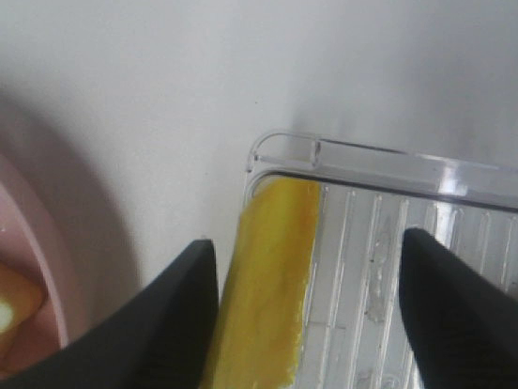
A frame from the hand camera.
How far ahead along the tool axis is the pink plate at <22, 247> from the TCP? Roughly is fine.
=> 6 centimeters or so.
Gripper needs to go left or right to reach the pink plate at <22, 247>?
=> Pretty sure it's left.
